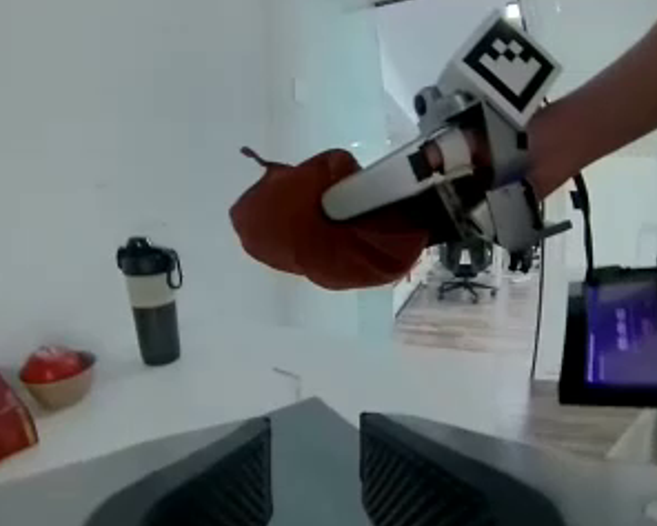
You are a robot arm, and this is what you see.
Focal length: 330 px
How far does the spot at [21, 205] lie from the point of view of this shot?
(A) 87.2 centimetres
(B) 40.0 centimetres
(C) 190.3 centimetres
B
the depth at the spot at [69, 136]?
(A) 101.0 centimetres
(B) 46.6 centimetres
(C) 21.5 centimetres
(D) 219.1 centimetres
B
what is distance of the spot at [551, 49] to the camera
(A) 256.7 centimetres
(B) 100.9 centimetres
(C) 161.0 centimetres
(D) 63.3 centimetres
C
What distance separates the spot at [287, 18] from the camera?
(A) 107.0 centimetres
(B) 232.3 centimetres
A
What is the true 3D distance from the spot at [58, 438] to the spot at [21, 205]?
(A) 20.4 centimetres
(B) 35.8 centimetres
B
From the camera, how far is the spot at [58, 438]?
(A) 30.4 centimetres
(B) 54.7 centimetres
A
